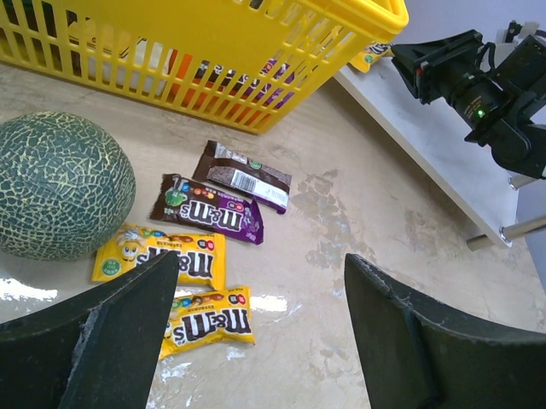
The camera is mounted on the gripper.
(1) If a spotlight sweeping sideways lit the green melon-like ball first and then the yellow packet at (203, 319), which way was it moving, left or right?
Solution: right
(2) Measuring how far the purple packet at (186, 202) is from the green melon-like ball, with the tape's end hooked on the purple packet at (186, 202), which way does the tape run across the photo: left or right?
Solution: left
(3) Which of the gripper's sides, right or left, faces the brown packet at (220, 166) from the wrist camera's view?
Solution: left
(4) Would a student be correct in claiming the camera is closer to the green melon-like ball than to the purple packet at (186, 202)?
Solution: yes
